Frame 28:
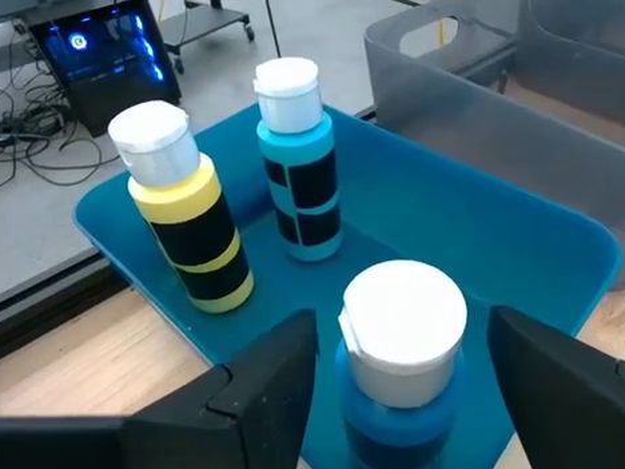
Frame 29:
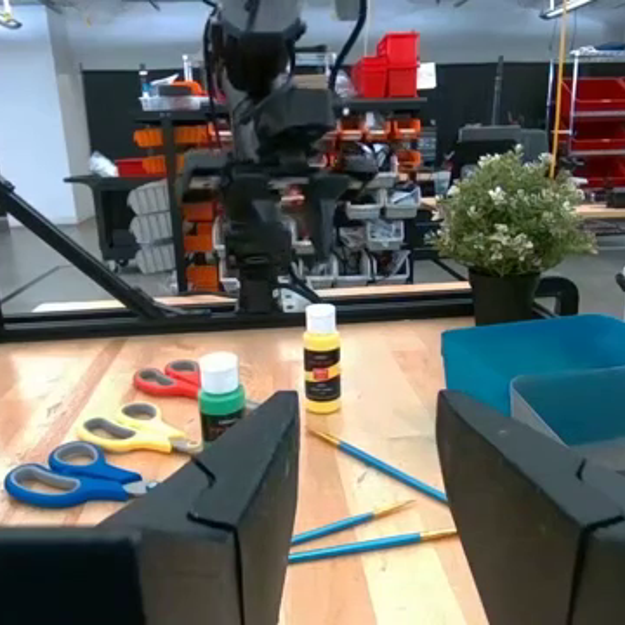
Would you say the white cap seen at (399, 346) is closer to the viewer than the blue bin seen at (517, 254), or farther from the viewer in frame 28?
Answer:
Closer.
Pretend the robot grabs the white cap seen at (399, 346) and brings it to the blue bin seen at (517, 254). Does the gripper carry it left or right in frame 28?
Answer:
Right.
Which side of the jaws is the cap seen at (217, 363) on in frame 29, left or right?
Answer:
Left.
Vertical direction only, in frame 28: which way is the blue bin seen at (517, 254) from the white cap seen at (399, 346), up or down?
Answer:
Up.
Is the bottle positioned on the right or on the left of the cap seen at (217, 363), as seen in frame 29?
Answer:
Right.
